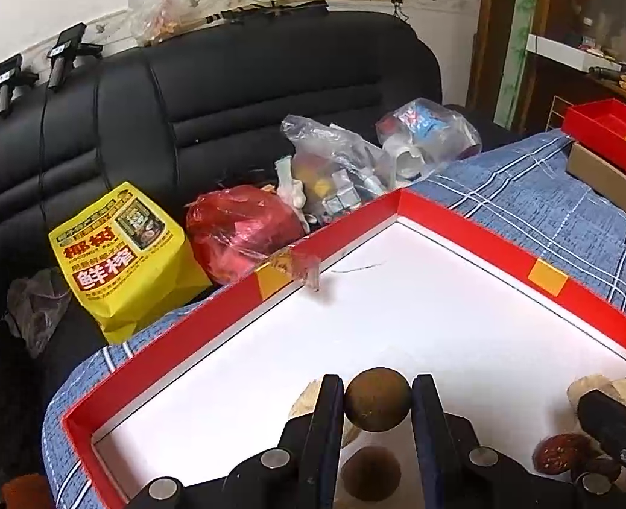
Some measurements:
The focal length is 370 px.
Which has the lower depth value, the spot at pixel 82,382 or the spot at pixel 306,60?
In this photo, of the spot at pixel 82,382 and the spot at pixel 306,60, the one closer to the camera is the spot at pixel 82,382.
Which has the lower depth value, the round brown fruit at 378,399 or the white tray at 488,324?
In this photo, of the round brown fruit at 378,399 and the white tray at 488,324, the one closer to the camera is the round brown fruit.
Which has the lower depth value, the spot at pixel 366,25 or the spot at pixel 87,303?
In this photo, of the spot at pixel 366,25 and the spot at pixel 87,303, the one closer to the camera is the spot at pixel 87,303.
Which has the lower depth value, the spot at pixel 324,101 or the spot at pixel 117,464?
In this photo, of the spot at pixel 324,101 and the spot at pixel 117,464, the one closer to the camera is the spot at pixel 117,464.
